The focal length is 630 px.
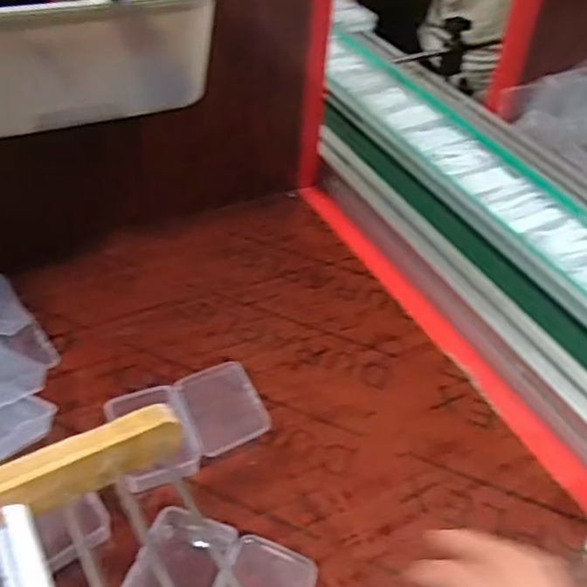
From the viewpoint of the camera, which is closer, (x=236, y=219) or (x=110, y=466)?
(x=110, y=466)

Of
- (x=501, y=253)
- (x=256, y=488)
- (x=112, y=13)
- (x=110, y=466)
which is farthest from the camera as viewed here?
(x=501, y=253)

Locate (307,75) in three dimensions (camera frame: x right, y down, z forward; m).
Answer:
(0.015, -0.248, 0.716)

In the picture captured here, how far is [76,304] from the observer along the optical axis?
65.2 centimetres

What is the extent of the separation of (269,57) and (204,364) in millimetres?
342

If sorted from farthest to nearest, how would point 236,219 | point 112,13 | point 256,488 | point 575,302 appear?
point 236,219, point 575,302, point 256,488, point 112,13

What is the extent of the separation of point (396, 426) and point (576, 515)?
0.160m

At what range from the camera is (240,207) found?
785 mm

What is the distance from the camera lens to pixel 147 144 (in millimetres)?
685

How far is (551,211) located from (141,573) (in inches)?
21.69

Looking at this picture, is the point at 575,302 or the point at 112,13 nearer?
the point at 112,13

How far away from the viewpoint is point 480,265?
0.682 meters

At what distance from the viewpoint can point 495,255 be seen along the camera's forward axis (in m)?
0.676

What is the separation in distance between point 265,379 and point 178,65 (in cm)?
28.7

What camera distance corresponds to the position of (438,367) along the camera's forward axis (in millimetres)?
618

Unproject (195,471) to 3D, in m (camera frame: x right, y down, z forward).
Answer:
(-0.081, 0.147, 0.518)

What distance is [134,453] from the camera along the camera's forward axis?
36.0 centimetres

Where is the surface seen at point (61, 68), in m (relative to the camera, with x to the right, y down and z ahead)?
(-0.172, -0.167, 0.467)

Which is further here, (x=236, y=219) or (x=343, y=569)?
(x=236, y=219)

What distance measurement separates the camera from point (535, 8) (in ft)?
2.608

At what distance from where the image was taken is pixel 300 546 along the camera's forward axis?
1.567 ft

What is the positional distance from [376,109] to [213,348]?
42.3 cm

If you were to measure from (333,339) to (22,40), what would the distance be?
37.8cm
